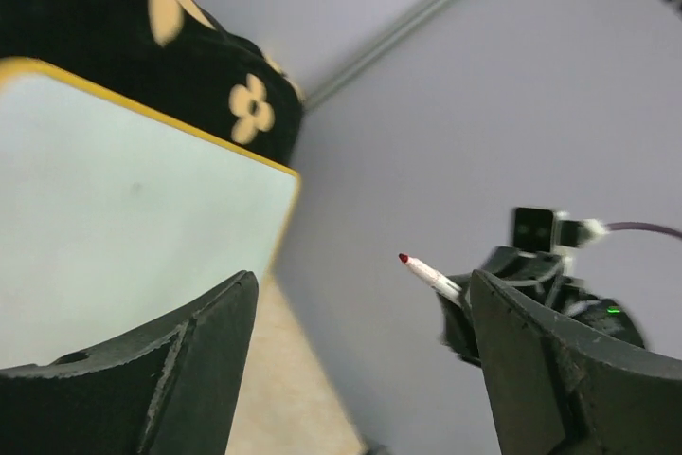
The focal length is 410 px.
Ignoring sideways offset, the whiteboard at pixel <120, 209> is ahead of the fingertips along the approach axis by 108 mm.
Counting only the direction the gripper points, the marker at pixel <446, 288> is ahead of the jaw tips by 49 mm.
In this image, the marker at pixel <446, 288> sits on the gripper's right.
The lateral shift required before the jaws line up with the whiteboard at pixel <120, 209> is 167 mm to the left.
